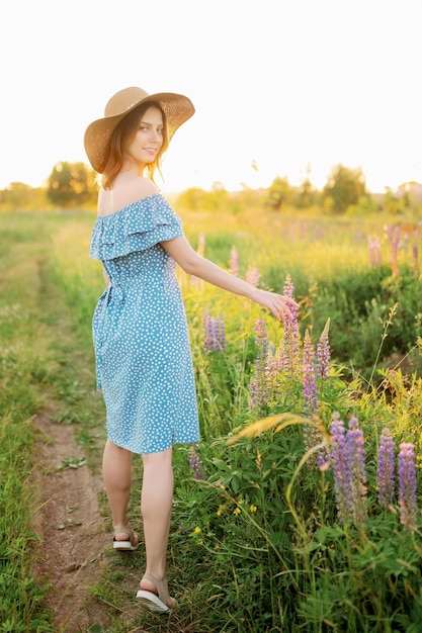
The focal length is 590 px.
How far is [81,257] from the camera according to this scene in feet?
39.0

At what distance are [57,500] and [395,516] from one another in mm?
2277

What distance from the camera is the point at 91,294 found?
333 inches

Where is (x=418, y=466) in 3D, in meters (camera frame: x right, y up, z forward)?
(0.87, -0.63, 2.46)

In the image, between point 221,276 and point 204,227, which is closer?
point 221,276

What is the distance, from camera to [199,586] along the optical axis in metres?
2.57

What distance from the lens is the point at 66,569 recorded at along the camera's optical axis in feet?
9.70

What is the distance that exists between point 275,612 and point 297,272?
4.72 metres

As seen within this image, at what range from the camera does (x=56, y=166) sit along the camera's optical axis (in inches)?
2218

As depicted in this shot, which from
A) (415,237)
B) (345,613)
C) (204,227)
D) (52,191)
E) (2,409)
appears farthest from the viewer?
(52,191)

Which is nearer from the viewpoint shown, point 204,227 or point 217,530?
point 217,530

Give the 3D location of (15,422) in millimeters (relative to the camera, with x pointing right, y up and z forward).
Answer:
(-1463, -792, 4410)

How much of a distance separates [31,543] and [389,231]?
4870 mm

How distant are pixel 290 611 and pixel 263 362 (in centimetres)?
106

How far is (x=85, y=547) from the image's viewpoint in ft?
10.3

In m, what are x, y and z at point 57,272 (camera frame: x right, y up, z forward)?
(-3.10, 0.89, 11.85)

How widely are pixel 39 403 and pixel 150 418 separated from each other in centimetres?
268

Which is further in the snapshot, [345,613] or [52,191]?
[52,191]

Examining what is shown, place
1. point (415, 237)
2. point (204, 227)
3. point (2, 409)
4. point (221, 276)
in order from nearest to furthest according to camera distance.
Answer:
1. point (221, 276)
2. point (2, 409)
3. point (415, 237)
4. point (204, 227)

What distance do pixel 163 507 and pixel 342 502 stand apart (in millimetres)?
829

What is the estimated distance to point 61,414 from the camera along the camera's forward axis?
16.3 feet

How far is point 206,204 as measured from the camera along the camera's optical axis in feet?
70.2

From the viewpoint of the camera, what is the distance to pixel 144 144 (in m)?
2.59
